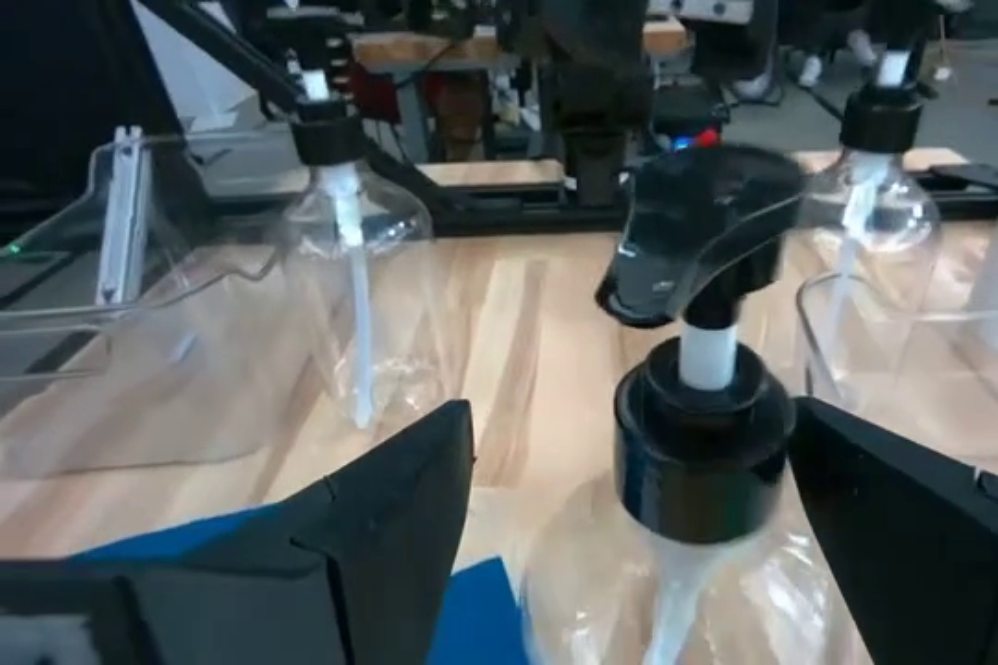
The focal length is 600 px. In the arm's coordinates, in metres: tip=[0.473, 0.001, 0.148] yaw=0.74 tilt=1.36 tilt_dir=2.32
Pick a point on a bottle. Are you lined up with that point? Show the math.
Bottle: pixel (695, 534)
Spot straight below the gripper: (645, 430)
Gap right in the picture ≈ 0.007 m
Gap up in the picture ≈ -0.017 m
Picture right, in the arm's axes = (cos(yaw), sin(yaw)) = (cos(0.74), sin(0.74)) = (0.738, 0.674)
Picture up, in the arm's axes = (-sin(yaw), cos(yaw)) = (-0.674, 0.738)
Move = gap right · picture right + gap up · picture up = 0.007 · (0.738, 0.674) + (-0.017) · (-0.674, 0.738) = (0.017, -0.008) m
Target = tip + move = (0.473, 0.001) + (0.017, -0.008) = (0.490, -0.007) m
Length of the move = √(0.017² + (-0.008)²) = 0.019 m
Lined up (within 0.02 m)? 0.019 < 0.02, so yes
